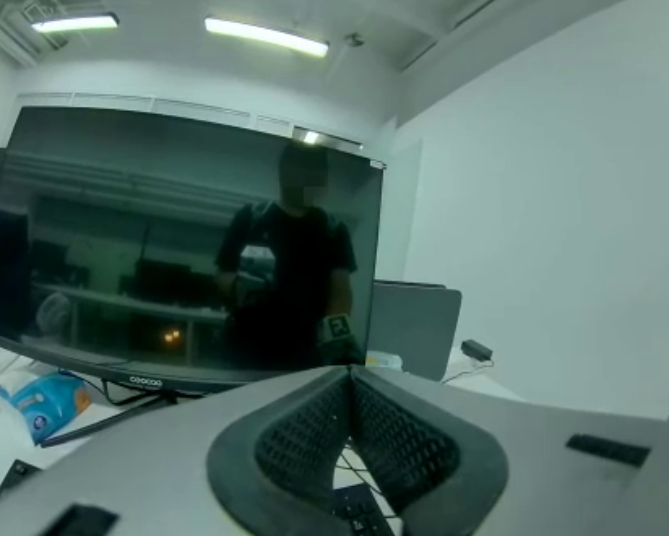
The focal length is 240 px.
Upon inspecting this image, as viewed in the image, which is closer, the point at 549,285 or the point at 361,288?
the point at 361,288

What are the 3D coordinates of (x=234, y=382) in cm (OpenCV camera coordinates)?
(-16.7, 19.2, 38.2)

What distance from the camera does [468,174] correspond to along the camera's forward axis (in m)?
1.90

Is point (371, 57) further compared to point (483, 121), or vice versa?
point (371, 57)

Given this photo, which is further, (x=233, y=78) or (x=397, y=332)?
(x=233, y=78)

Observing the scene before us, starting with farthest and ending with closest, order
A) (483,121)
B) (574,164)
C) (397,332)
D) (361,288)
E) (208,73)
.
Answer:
(208,73) > (483,121) > (574,164) > (397,332) > (361,288)

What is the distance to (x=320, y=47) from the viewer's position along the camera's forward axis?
2110 mm

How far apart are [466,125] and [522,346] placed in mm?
1965

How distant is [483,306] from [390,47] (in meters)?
3.98

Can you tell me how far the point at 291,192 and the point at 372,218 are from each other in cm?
15.5

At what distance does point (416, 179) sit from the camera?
2611 millimetres

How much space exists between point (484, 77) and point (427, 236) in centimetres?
167.8

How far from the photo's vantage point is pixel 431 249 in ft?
7.62

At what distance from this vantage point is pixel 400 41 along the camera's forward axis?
9.070 feet

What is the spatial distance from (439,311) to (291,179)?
1.576 ft

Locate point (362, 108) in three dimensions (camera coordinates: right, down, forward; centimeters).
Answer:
(42.7, -252.4, 339.5)

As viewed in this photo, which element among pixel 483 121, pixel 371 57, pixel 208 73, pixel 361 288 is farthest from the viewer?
pixel 371 57

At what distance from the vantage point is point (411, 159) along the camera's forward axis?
2.72 metres

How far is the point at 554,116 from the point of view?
43.90 inches

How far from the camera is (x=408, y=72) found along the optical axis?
325.8cm

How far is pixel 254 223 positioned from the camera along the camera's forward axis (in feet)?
1.22

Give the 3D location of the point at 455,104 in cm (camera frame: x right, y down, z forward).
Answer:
(123.6, -167.4, 204.0)

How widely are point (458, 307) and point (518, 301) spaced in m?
1.23
